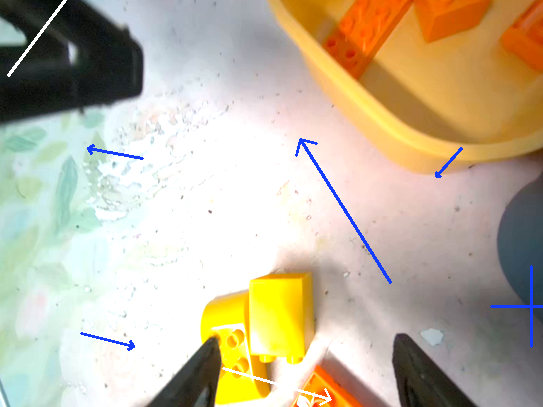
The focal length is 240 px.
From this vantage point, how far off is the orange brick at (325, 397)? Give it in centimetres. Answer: About 13.8 cm
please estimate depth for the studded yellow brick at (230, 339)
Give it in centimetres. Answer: About 15.2 cm
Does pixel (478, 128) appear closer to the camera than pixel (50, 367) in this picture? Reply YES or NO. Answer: YES
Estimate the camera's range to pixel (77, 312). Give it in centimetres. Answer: About 22.2 cm
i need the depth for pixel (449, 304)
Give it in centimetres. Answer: About 12.9 cm
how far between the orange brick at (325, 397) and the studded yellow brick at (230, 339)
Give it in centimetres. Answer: About 6.6 cm
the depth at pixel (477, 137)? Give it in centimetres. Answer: About 13.4 cm
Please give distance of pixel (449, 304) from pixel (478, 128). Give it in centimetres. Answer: About 10.4 cm
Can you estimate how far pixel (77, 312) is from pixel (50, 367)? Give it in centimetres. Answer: About 4.8 cm
